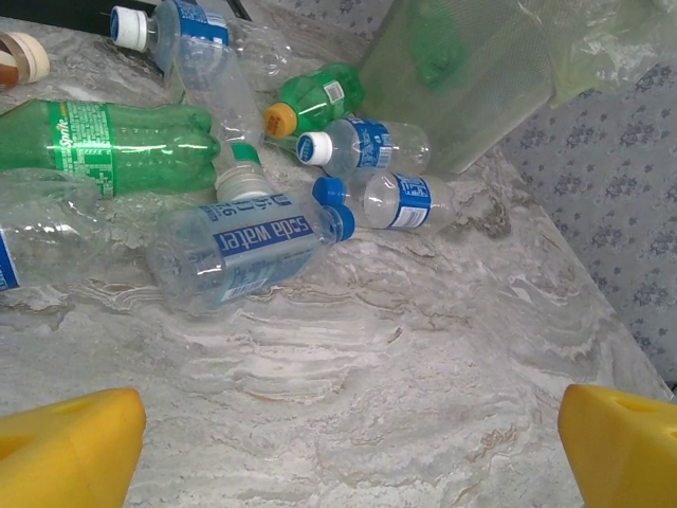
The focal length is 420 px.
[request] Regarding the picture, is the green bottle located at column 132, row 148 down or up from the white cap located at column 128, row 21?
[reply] down
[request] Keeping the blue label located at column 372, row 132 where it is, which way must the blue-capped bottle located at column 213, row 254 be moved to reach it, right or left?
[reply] right
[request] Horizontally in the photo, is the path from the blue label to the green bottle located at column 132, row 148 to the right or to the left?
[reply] left
